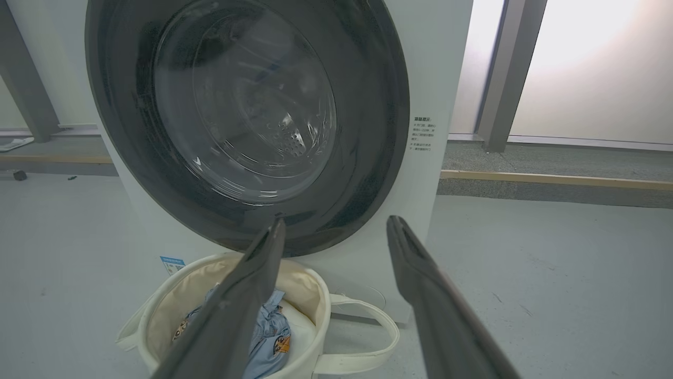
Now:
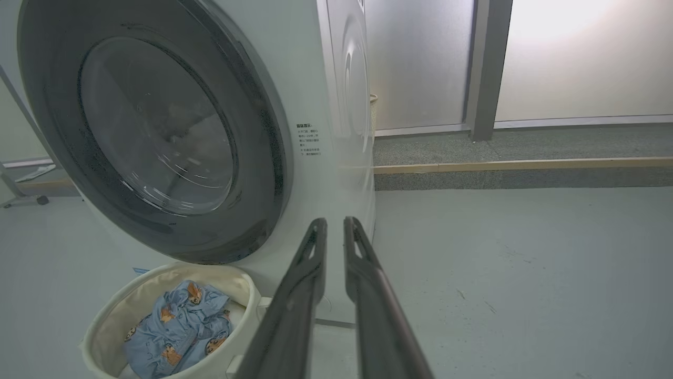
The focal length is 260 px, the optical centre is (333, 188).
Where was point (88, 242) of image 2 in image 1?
[81, 225]
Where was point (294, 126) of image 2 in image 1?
[413, 119]
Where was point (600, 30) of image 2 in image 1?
[610, 60]
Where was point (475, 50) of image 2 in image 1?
[498, 65]
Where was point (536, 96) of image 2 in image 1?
[546, 115]
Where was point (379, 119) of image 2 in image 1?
hidden
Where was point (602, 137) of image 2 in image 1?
[603, 159]
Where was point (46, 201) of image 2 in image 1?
[24, 177]
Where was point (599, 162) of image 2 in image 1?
[604, 182]
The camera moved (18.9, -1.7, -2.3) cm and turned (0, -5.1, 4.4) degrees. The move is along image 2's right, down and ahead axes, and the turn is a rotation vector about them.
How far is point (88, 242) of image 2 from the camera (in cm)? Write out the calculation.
Match in image 1: (81, 225)
Lens distortion: too large to triangulate
Depth ≈ 113.2 cm
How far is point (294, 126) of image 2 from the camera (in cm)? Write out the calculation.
Match in image 1: (413, 119)
Lens distortion: small
Corrected for the turn = (413, 119) rotated by (0, 5.1, -4.4) degrees = (433, 110)
Shift in x = 433 − 294 = 139 px
Pixels from centre = 433 − 333 = 100 px
Depth = (focal length × move right − pixels from centre × move ahead) / shift = (260 × 18.9 − 100 × (-2.3)) / 139 = (4914 − (-230)) / 139 = 5144 / 139 = 37.0 cm
